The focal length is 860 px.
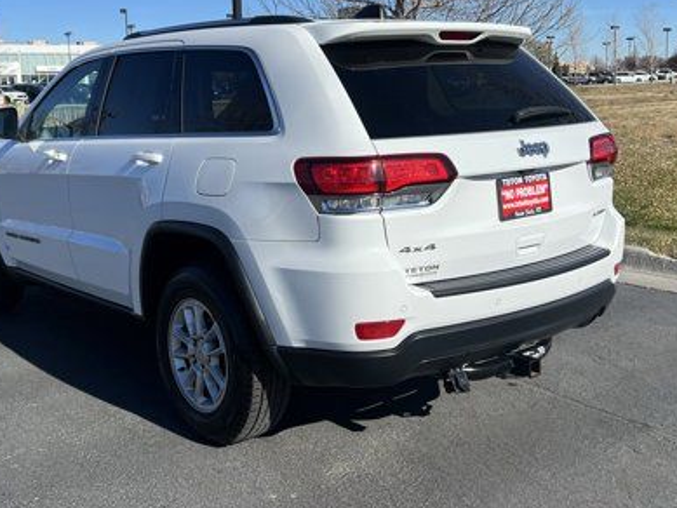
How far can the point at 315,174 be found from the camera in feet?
10.5

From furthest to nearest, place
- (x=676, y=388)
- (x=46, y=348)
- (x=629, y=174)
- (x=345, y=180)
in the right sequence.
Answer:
(x=629, y=174)
(x=46, y=348)
(x=676, y=388)
(x=345, y=180)

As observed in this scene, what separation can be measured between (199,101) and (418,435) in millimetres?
1812

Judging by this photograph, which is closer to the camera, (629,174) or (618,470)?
(618,470)

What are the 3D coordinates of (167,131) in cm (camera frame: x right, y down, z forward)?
(-81, -58, 404)

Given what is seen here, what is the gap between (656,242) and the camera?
7.41m

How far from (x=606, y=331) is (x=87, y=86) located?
346cm

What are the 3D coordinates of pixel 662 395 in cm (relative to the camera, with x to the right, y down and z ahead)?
(161, 70, 442)

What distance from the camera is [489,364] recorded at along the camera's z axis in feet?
12.0

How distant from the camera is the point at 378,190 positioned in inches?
124

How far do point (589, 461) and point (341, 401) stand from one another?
126 centimetres

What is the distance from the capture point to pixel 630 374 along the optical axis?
4711mm

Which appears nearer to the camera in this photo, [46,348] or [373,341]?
[373,341]

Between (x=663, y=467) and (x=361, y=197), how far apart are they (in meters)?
1.72

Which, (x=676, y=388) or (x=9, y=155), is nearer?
(x=676, y=388)

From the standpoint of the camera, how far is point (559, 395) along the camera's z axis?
174 inches

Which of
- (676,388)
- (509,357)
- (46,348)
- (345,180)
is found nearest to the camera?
(345,180)

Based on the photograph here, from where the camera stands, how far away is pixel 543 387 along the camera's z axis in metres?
4.54

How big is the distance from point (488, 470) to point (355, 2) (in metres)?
10.1

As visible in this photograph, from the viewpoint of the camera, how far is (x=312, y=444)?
388 cm

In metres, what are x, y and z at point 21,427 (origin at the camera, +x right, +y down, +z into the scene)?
(-1.52, 0.83, 4.14)

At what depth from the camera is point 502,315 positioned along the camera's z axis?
11.4ft

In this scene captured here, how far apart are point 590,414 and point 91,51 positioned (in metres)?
3.32
